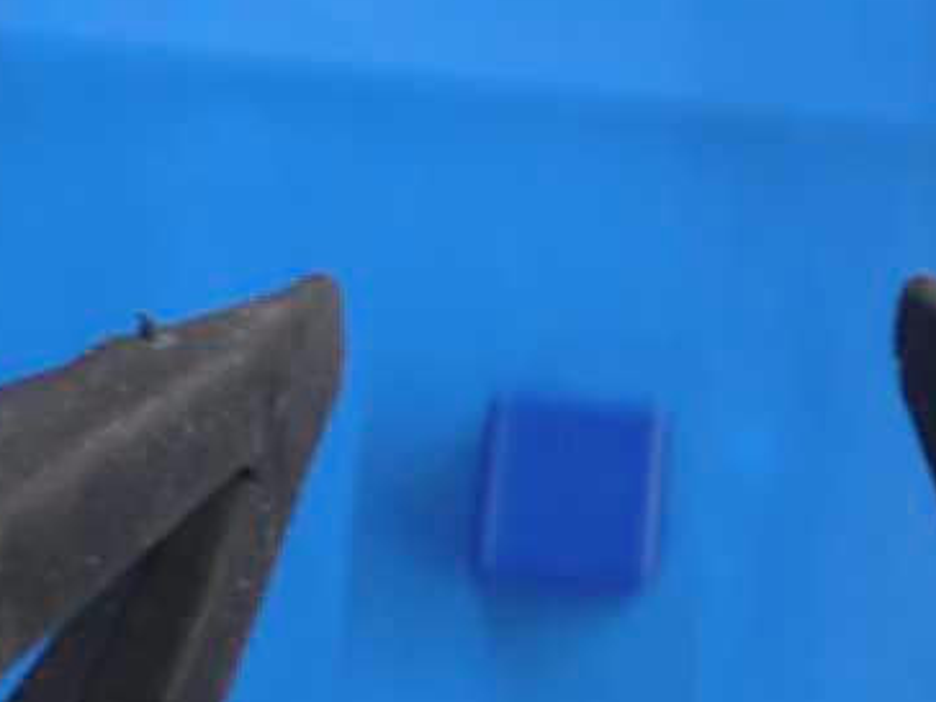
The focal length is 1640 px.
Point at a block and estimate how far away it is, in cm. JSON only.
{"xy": [569, 492], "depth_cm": 34.4}
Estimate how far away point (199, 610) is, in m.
0.135
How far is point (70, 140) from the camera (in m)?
0.398
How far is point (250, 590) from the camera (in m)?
0.142
